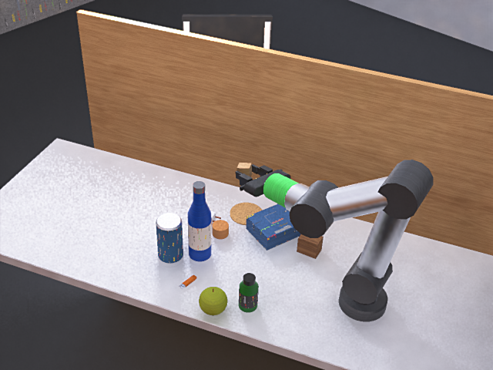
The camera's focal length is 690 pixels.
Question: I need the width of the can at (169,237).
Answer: 6 centimeters

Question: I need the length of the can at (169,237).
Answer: 13 centimeters

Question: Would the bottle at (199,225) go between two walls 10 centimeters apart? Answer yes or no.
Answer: Yes

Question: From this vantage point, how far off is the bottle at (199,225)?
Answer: 171 centimeters

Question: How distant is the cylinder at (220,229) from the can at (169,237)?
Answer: 18 centimeters

